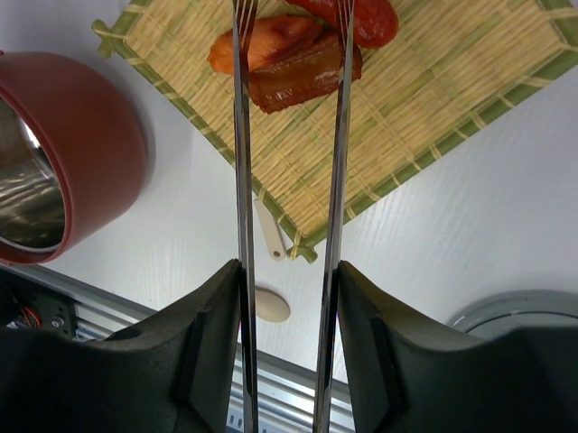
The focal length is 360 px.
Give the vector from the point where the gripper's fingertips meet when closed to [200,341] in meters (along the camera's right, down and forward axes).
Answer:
(-0.020, 0.009, -0.067)

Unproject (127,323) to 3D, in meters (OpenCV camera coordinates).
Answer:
(-0.196, 0.123, 0.418)

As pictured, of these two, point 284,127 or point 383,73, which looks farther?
point 284,127

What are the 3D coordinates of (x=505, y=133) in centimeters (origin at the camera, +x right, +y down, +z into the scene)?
(13.2, -5.4, 21.7)

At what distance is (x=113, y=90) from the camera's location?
26.7 centimetres

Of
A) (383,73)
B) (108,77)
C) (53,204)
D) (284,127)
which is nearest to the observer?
(383,73)

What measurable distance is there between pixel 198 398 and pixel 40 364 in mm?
51

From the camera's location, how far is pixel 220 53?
0.215 m

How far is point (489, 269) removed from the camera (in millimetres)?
260

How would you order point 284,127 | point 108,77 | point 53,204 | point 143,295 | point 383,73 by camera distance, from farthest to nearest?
point 143,295
point 53,204
point 108,77
point 284,127
point 383,73

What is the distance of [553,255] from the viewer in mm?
242

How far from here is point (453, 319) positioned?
0.944 feet

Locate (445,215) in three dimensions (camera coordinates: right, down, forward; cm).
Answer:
(10.9, -0.4, 25.1)

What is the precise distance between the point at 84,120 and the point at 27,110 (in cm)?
3.3

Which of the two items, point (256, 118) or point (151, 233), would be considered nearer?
point (256, 118)

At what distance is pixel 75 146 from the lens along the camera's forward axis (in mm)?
220

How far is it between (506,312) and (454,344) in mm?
240

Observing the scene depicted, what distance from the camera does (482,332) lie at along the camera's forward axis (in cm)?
27.1

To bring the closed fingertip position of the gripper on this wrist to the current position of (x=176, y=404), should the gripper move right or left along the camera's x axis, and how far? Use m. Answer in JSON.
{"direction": "left", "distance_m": 0.020}

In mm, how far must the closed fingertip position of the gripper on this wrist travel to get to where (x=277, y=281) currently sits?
179

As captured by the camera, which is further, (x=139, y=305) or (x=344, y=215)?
(x=139, y=305)

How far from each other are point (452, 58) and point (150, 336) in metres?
0.213

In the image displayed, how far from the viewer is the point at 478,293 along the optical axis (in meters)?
0.271

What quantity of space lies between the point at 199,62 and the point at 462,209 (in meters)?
0.211

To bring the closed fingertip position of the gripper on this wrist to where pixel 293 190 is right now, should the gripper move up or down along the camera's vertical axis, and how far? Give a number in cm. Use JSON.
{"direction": "up", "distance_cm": 4.1}

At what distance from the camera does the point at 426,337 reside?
0.227ft

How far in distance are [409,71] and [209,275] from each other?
0.812 feet
